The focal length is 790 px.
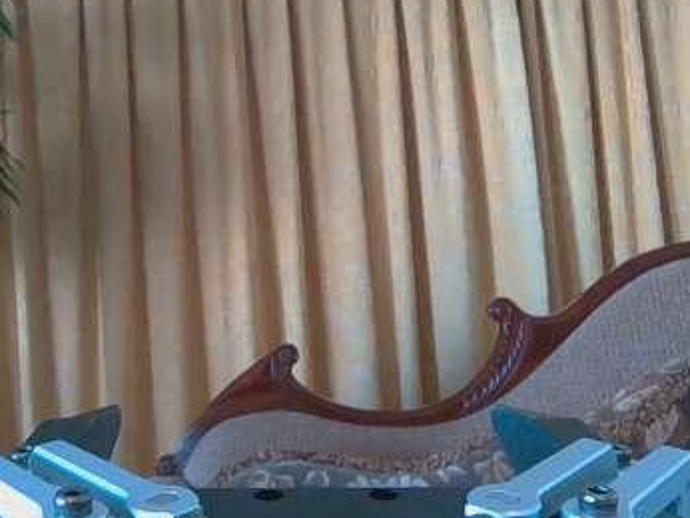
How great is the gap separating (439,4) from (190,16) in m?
0.81

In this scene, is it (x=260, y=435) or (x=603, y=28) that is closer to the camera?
(x=260, y=435)

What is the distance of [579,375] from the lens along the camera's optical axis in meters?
1.98

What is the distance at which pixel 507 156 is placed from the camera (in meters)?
2.55

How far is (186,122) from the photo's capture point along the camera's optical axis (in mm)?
2528

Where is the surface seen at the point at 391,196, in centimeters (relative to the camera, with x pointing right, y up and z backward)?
(14.6, 20.3, -254.8)

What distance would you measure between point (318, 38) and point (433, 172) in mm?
576

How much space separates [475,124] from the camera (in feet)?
8.47

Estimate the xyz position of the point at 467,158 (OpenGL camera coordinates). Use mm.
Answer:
(389, 325, -2567)

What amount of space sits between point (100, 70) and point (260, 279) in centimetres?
86.7

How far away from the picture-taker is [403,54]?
2.57 metres

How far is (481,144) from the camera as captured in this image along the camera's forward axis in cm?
258.3

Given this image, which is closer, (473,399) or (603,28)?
(473,399)

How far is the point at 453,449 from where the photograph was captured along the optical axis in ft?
6.02

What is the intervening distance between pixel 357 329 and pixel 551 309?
60.0 cm

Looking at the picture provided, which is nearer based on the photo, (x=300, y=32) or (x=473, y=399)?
(x=473, y=399)

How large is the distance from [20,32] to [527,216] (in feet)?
5.74

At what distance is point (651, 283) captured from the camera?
80.41 inches

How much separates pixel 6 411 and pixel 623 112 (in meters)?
2.23

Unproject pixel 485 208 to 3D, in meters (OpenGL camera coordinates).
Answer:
(0.446, 0.165, -2.578)

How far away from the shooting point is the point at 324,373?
2545mm
